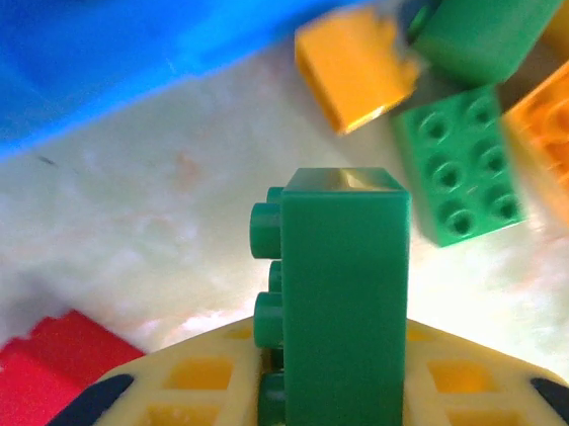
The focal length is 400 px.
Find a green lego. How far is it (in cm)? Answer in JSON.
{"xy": [449, 139], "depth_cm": 13.0}
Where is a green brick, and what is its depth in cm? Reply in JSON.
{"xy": [496, 10], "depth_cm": 12.2}
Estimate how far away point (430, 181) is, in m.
0.130
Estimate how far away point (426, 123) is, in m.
0.129
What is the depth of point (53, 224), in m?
0.143
